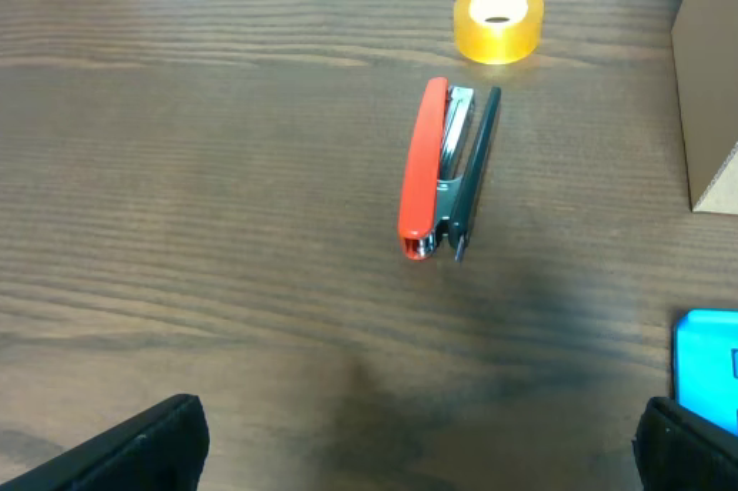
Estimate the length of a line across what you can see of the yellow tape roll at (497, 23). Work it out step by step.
Actual span: about 5.0 cm
Edge pixels: (454, 32), (540, 32)
Span in the image = 540 - 454 = 86 px
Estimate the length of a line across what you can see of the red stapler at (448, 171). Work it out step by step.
Actual span: about 3.6 cm
Edge pixels: (408, 163), (481, 179)
Span in the image = sqrt((481 - 408)^2 + (179 - 163)^2) = 75 px
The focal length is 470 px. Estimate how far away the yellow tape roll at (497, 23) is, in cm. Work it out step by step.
Depth = focal length * actual span / span in the image = 470 * 5.0 / 86 = 27.3 cm
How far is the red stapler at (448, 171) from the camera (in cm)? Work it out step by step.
Depth = focal length * actual span / span in the image = 470 * 3.6 / 75 = 22.6 cm
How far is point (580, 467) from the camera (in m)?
0.164
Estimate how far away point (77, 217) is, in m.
0.248
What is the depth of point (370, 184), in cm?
23.8
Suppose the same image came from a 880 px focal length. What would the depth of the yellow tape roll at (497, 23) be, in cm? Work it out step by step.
Depth = focal length * actual span / span in the image = 880 * 5.0 / 86 = 51.2 cm
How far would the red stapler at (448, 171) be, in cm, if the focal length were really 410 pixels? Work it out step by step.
Depth = focal length * actual span / span in the image = 410 * 3.6 / 75 = 19.7 cm
